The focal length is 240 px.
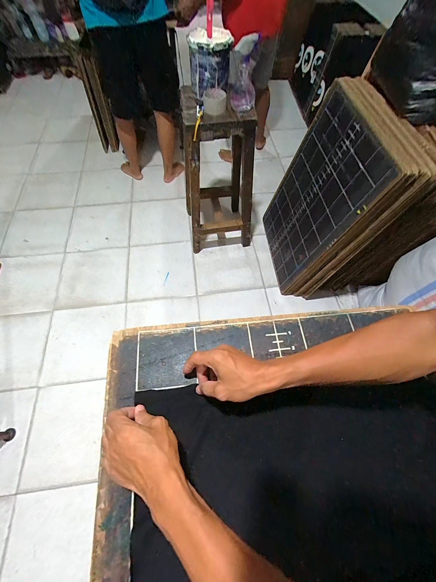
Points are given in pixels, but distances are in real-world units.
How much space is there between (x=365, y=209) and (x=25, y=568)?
1.797 metres

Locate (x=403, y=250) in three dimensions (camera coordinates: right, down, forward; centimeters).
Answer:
(84.5, -18.3, 107.4)

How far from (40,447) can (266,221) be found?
64.55 inches

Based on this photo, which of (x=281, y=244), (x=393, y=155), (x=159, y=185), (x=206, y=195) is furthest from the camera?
(x=159, y=185)

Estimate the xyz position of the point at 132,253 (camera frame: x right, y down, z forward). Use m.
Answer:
(-0.569, -0.251, 1.559)

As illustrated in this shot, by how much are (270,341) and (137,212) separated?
149.3 centimetres

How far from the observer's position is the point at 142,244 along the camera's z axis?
157.5cm

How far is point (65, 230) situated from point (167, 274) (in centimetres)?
86.1

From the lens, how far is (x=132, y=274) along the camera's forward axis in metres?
1.461

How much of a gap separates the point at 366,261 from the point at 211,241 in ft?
2.895

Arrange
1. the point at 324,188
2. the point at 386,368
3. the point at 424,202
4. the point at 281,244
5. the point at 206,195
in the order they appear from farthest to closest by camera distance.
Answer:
the point at 206,195, the point at 281,244, the point at 324,188, the point at 424,202, the point at 386,368

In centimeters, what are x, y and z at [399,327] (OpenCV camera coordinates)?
(23.8, 4.8, 30.8)

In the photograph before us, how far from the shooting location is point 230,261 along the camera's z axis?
151.6 cm

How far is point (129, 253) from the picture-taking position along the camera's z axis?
61.40 inches

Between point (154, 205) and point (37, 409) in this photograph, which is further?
point (154, 205)

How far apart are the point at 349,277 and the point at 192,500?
1.268 meters

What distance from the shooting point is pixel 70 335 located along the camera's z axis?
4.097 ft

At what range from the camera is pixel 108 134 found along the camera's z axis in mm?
1929

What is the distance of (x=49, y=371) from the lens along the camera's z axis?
3.861ft

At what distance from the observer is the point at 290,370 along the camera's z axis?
321 millimetres

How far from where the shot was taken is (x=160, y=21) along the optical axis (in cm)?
118.7

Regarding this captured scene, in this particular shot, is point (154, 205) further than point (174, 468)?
Yes
